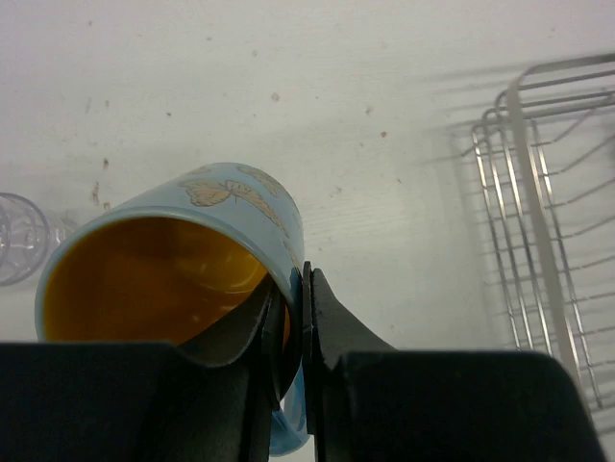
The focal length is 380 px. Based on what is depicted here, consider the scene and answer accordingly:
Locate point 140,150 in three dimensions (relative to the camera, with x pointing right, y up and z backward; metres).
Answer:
(-0.154, 0.074, -0.332)

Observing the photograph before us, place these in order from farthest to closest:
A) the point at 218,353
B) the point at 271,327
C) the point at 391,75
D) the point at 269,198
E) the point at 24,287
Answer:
the point at 391,75
the point at 24,287
the point at 269,198
the point at 271,327
the point at 218,353

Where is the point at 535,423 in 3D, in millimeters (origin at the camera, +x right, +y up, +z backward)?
(20, -17, -33)

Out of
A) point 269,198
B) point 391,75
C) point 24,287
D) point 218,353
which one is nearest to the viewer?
point 218,353

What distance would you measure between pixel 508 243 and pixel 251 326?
34.5 cm

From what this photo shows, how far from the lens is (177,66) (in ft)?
1.12

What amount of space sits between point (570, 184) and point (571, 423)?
424 millimetres

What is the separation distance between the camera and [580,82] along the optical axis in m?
0.39

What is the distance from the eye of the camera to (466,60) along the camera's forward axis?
375 millimetres

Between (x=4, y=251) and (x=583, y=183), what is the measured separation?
545 mm

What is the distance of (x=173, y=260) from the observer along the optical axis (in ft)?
0.57

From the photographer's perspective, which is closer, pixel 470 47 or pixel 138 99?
pixel 138 99

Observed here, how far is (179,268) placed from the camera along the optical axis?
0.18 metres

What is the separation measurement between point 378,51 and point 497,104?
12.4cm

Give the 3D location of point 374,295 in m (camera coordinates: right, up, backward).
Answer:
(0.056, -0.057, -0.348)

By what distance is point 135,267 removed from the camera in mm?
156

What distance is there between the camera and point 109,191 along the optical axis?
32.6cm

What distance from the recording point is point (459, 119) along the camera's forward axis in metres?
0.37

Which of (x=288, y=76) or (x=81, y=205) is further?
(x=288, y=76)

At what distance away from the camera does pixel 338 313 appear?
101 mm

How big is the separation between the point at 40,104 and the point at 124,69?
0.253 ft

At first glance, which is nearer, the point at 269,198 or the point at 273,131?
the point at 269,198

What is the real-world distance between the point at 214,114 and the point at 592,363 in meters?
0.44
